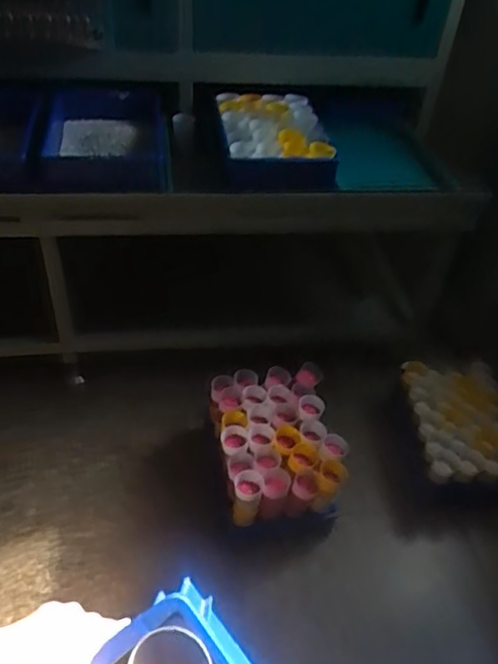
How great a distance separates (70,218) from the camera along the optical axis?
1316 mm

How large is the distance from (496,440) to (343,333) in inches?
19.44

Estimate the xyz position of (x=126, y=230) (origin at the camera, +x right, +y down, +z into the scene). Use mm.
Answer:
(-287, -236, 1377)

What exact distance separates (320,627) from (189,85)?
1.379 meters

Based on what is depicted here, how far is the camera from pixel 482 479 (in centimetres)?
139.5

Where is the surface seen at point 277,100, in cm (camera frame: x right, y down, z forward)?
(7.2, -59.3, 152.3)

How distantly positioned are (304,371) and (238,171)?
506mm

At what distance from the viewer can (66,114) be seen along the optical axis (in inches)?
56.85

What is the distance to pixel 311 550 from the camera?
56.03 inches

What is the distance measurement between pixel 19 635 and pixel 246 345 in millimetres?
1343

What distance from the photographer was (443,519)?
57.56 inches

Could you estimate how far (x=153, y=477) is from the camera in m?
1.501

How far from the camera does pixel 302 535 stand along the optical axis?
4.656ft

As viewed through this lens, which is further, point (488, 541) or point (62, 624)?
point (488, 541)

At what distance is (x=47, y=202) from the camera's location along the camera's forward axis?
1.274m

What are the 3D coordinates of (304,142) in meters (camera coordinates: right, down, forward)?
(0.124, -0.427, 1.336)

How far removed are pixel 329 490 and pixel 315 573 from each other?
0.820 feet

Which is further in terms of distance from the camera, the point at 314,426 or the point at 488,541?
the point at 488,541

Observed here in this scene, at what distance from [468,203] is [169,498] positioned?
41.21 inches

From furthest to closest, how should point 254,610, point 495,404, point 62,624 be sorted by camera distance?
point 495,404
point 254,610
point 62,624

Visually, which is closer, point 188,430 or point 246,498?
point 246,498

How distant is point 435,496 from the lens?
1.431 meters

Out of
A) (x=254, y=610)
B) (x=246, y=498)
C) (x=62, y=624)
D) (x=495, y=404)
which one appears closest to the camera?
(x=62, y=624)
